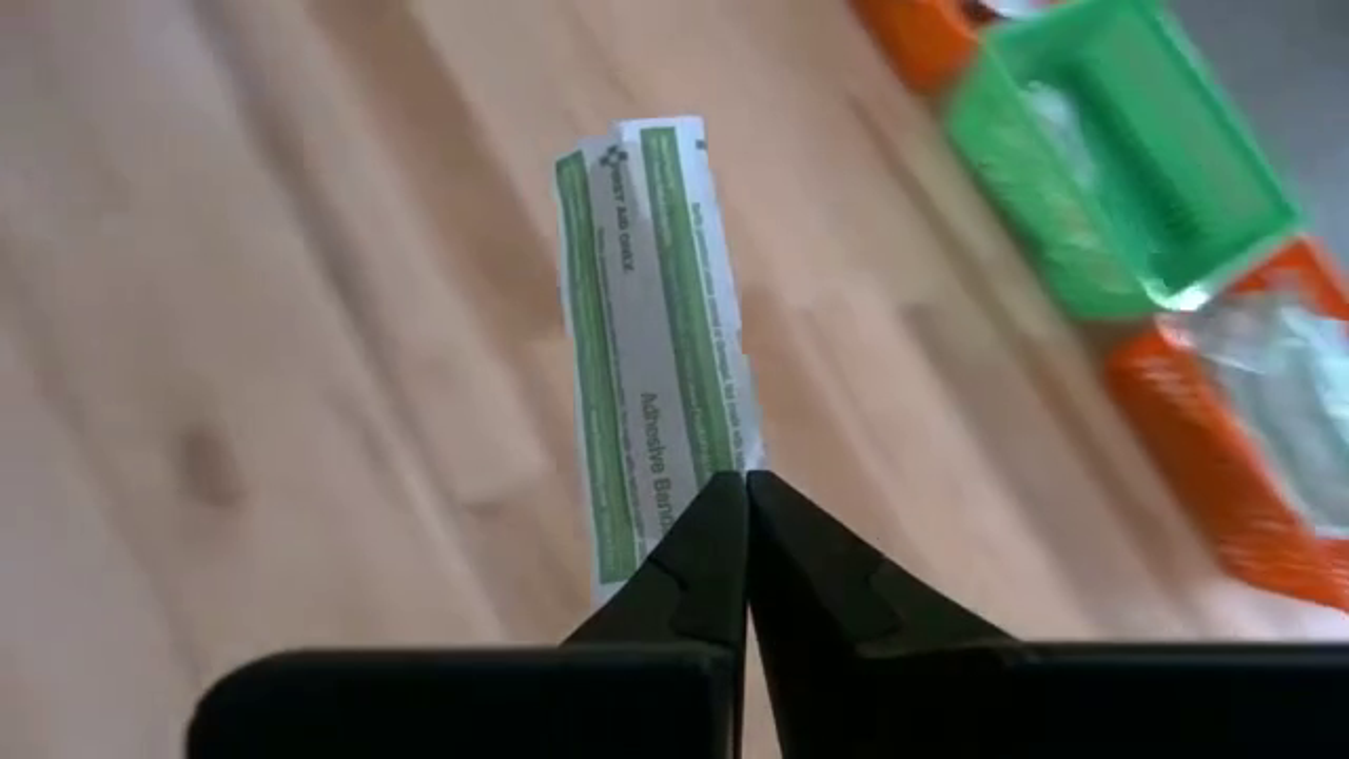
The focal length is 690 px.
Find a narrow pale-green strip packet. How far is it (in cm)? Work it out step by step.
Pixel: (667, 410)
Opposite edges: (576, 365), (738, 345)
Apparent size = √((738 − 576)² + (365 − 345)²) = 163 px
True size ≈ 3.1 cm
Depth = focal length × true size / apparent size = 690 × 3.1 / 163 = 13.1 cm
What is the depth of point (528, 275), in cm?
29.2
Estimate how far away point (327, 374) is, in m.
0.262
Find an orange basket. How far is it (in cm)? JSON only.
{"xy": [1291, 561], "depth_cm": 29.5}
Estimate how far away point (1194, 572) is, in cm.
32.9
